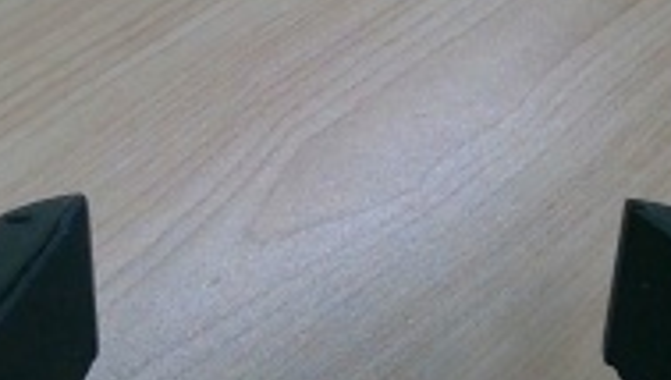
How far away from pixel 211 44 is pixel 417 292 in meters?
0.073

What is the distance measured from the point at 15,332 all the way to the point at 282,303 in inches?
2.58

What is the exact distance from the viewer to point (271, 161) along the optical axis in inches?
5.98

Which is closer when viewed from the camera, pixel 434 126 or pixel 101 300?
pixel 101 300

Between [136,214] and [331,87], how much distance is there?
49 mm

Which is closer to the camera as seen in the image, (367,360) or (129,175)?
(367,360)

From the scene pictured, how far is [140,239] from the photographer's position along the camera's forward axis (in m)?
0.141

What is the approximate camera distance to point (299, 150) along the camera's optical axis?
0.154 metres

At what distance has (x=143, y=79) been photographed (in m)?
0.164

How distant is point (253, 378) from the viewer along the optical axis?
127 mm

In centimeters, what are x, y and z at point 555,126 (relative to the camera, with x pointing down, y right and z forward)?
(-1.3, 4.4, 15.8)

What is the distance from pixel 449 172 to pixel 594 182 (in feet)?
0.090

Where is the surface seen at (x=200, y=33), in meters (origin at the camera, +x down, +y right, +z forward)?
(-0.035, -0.030, 0.172)

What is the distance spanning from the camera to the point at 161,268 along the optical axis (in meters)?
0.138

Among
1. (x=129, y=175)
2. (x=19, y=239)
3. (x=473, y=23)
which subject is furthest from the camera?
(x=473, y=23)

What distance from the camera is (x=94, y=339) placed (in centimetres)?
10.4

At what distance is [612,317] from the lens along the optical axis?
0.103 m

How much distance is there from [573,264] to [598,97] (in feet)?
0.134

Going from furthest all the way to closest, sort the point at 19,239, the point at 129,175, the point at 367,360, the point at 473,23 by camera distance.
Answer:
the point at 473,23 → the point at 129,175 → the point at 367,360 → the point at 19,239

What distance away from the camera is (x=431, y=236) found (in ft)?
0.469

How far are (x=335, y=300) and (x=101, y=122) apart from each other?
0.205 feet

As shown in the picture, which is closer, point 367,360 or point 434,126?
point 367,360

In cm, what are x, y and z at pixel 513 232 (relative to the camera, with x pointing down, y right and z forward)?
(0.8, 3.2, 14.4)
